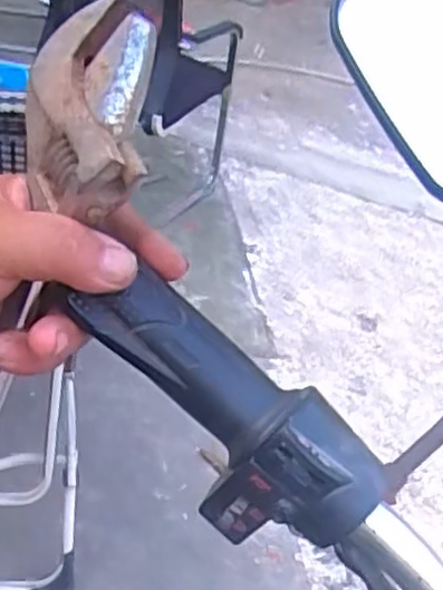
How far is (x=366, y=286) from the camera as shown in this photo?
8.068 feet

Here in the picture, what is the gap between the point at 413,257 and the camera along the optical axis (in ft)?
8.421

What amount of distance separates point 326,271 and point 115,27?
2.204 meters

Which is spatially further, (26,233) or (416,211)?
(416,211)

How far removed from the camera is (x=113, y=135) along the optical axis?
0.293 meters

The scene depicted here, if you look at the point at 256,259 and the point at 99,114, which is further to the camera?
the point at 256,259

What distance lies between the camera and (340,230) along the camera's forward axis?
2612 mm

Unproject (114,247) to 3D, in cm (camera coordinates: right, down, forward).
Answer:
(-4.2, -1.8, 29.6)

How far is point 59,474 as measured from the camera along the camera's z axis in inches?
52.36

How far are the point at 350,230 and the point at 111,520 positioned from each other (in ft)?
4.806

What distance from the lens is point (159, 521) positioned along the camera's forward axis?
4.844 feet

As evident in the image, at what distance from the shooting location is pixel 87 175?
0.286 meters

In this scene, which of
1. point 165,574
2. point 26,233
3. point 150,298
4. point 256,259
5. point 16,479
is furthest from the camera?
point 256,259

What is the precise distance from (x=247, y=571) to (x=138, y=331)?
4.181 feet

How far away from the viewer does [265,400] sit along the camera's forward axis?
0.304m

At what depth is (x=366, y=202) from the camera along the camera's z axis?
2722 millimetres

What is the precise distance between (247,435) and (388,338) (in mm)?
1982

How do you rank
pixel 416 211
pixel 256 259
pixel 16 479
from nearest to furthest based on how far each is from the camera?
pixel 16 479 < pixel 256 259 < pixel 416 211

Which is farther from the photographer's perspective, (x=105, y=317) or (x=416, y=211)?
(x=416, y=211)

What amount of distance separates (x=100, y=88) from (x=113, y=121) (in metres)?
0.016

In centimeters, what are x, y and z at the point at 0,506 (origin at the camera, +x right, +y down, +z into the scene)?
(-40.1, 38.3, 131.2)

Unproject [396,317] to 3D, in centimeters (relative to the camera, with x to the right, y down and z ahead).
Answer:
(53.1, 7.4, 238.6)

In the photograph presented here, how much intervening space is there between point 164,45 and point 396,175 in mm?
1100
